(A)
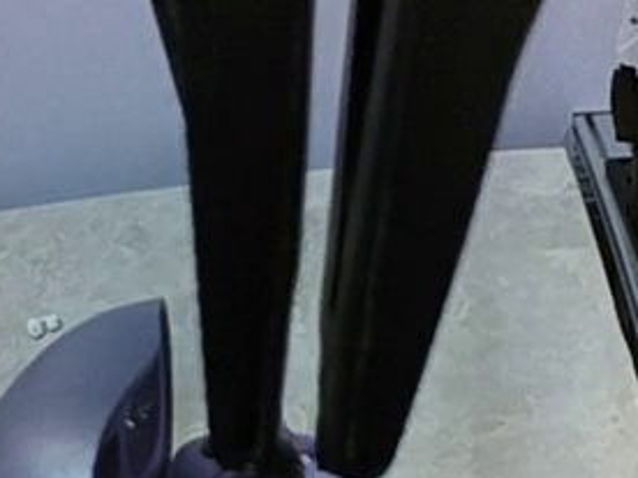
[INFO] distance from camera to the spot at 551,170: 68.2 cm
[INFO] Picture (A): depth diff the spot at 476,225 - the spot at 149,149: -22.0 cm
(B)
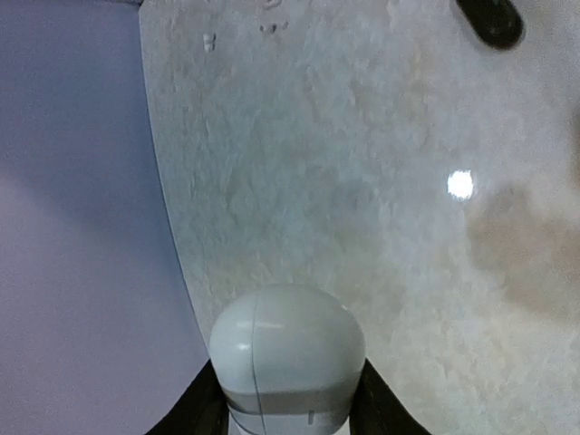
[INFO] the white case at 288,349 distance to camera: 7.4 cm
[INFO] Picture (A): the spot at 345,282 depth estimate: 6.1 cm
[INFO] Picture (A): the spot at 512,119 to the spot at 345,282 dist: 75.0 cm
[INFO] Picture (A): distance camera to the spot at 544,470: 40.1 cm
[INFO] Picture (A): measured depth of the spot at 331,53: 71.6 cm
